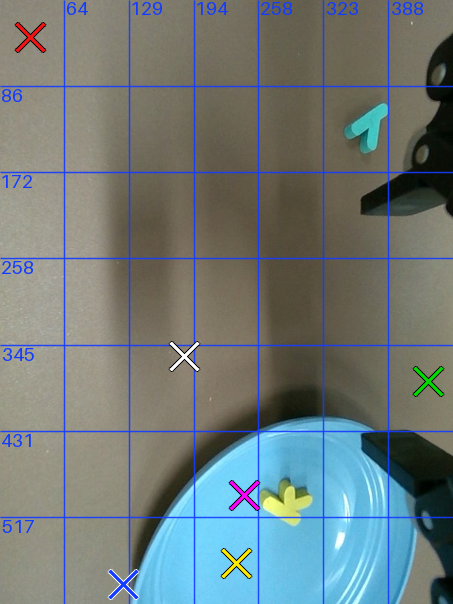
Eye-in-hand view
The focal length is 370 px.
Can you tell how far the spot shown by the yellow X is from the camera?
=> 228 mm
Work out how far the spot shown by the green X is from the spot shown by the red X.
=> 330 mm
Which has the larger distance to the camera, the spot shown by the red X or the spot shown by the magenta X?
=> the spot shown by the magenta X
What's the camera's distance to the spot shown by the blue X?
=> 206 mm
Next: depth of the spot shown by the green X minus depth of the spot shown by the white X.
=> 77 mm
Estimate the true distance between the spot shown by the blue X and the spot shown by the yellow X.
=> 68 mm
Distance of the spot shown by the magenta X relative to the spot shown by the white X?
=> 98 mm
